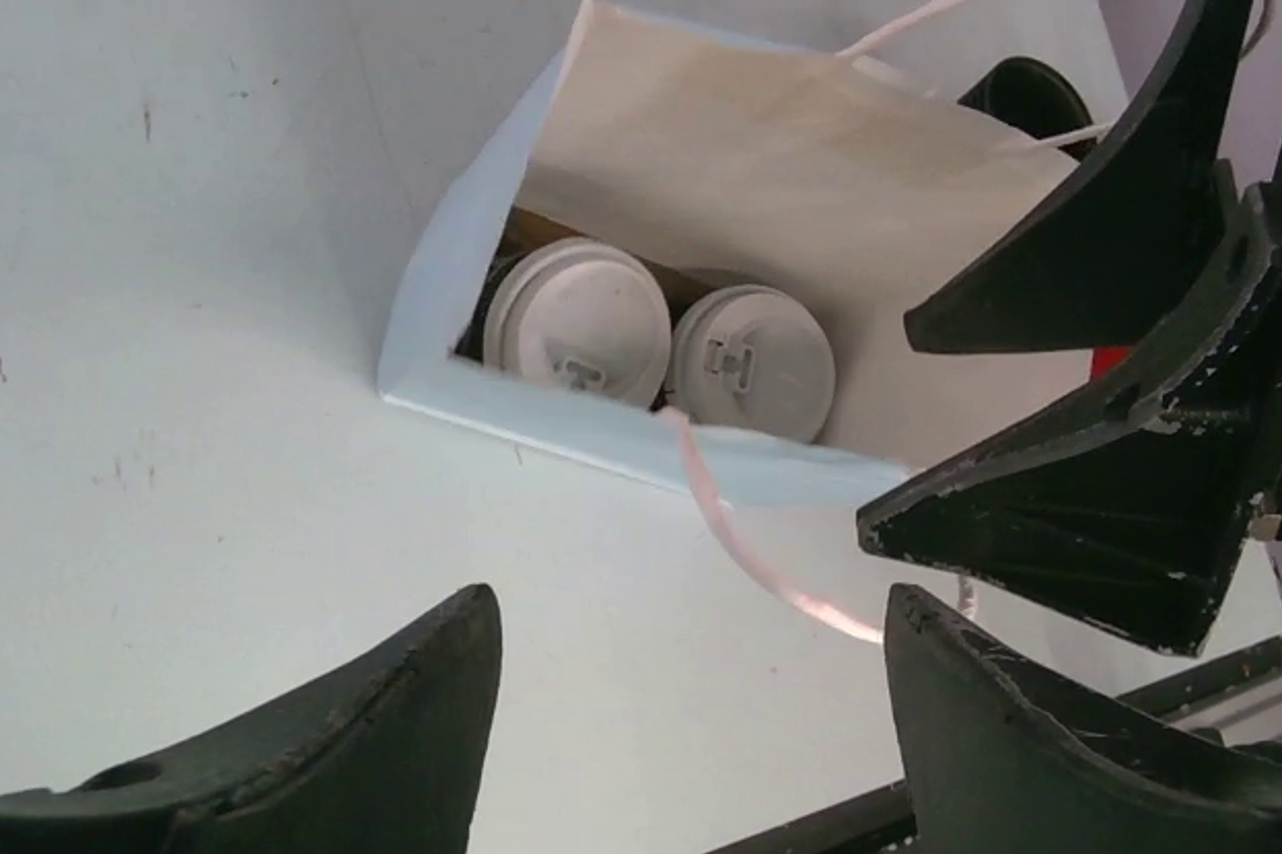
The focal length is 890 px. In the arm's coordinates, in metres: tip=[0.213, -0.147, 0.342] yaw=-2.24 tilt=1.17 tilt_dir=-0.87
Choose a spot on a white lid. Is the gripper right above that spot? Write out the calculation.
White lid: at (577, 328)
Spot straight below the gripper: (415, 682)
Error right in the picture ≈ 0.047 m
Error up in the picture ≈ 0.157 m
Picture right, in the arm's axes = (cos(yaw), sin(yaw)) = (cos(-2.24), sin(-2.24)) = (-0.620, -0.784)
Picture up, in the arm's axes = (-sin(yaw), cos(yaw)) = (0.784, -0.620)
Move = error right × picture right + error up × picture up = 0.047 × (-0.620, -0.784) + 0.157 × (0.784, -0.620) = (0.094, -0.134) m
Target = tip + move = (0.213, -0.147) + (0.094, -0.134) = (0.307, -0.281) m
Length of the move = √(0.094² + (-0.134)²) = 0.164 m
Lined up (within 0.02 m)? 0.164 ≥ 0.02, so no
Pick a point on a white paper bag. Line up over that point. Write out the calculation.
White paper bag: at (741, 155)
Spot straight below the gripper: (415, 682)
Error right in the picture ≈ 0.105 m
Error up in the picture ≈ 0.230 m
Picture right, in the arm's axes = (cos(yaw), sin(yaw)) = (cos(-2.24), sin(-2.24)) = (-0.620, -0.784)
Picture up, in the arm's axes = (-sin(yaw), cos(yaw)) = (0.784, -0.620)
Move = error right × picture right + error up × picture up = 0.105 × (-0.620, -0.784) + 0.230 × (0.784, -0.620) = (0.115, -0.225) m
Target = tip + move = (0.213, -0.147) + (0.115, -0.225) = (0.328, -0.372) m
Length of the move = √(0.115² + (-0.225)²) = 0.253 m
Already lined up (within 0.02 m)? 0.253 ≥ 0.02, so no
